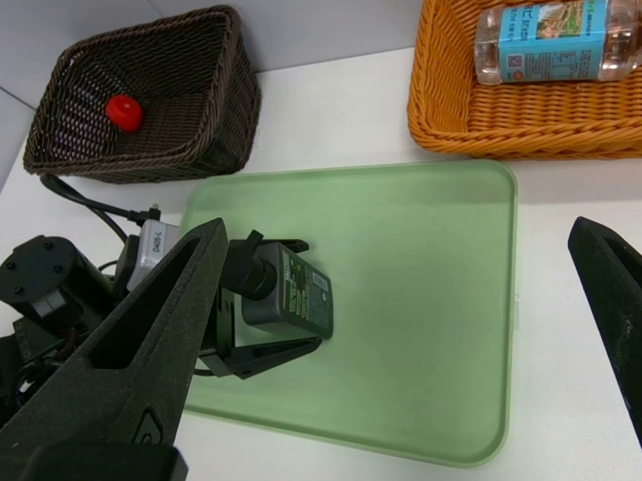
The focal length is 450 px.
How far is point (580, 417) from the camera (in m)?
0.33
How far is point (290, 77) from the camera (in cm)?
58.3
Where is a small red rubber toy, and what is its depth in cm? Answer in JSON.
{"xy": [122, 108], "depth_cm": 60.8}
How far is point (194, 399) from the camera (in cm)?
45.8
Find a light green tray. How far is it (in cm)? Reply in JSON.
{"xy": [398, 389], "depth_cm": 38.7}
